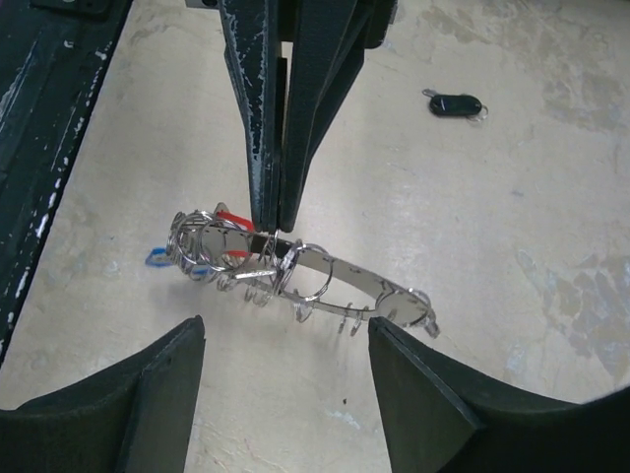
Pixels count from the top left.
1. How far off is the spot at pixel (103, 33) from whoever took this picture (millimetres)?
About 384 mm.
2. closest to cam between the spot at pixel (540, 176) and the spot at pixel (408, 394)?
The spot at pixel (408, 394), I think.
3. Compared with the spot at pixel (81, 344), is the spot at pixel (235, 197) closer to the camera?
no
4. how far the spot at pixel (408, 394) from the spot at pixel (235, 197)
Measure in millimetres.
About 266 mm.
